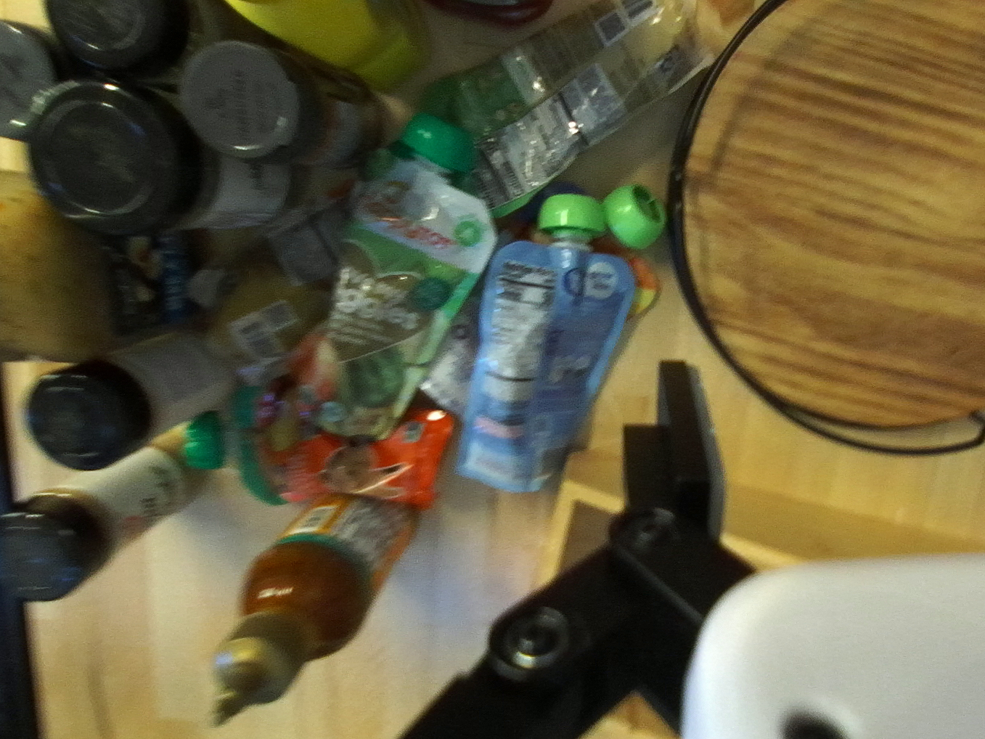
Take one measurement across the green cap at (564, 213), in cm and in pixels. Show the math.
Real span ≈ 3.1 cm
Endpoints: (540, 211), (604, 218)
Span in pixels = √((604 − 540)² + (218 − 211)²) = 64 px
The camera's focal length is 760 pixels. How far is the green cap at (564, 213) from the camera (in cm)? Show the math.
Distance from the camera = focal length × real span ÷ span in pixels = 760 × 3.1 ÷ 64 = 36.8 cm
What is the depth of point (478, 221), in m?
0.362
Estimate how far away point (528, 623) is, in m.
0.104
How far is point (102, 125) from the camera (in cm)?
26.1
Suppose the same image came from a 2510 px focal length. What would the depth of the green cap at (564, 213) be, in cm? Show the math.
Distance from the camera = focal length × real span ÷ span in pixels = 2510 × 3.1 ÷ 64 = 121.6 cm
